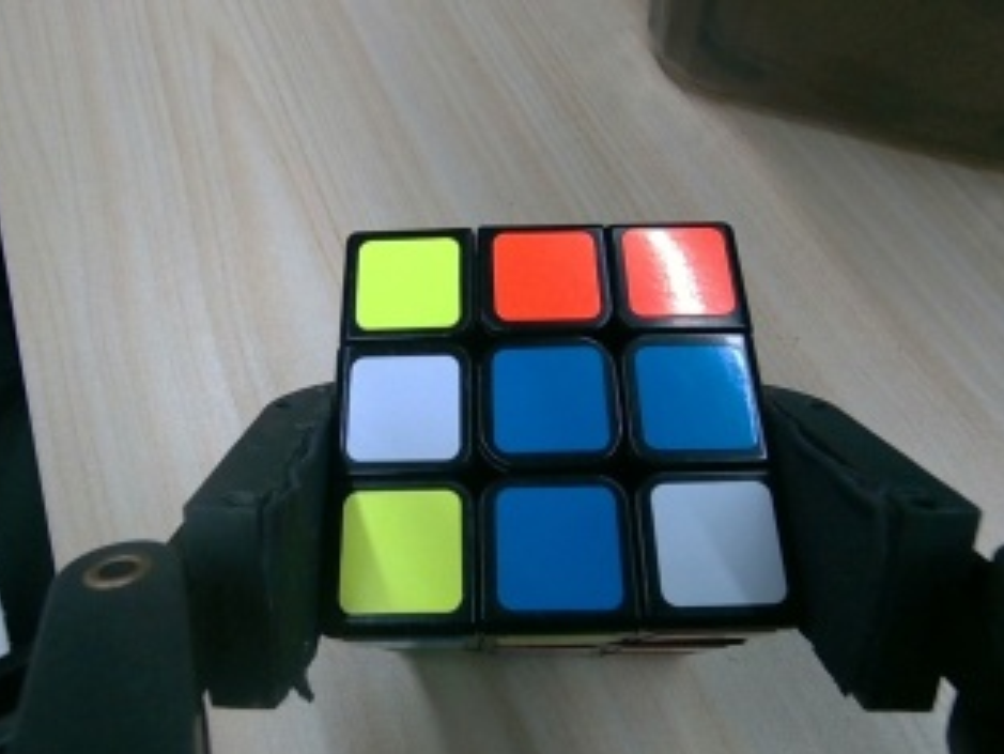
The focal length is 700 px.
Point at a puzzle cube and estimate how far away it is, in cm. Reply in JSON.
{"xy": [556, 425], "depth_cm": 7.6}
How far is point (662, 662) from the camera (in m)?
0.129
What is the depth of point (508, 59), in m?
0.194
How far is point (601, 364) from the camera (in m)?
0.079
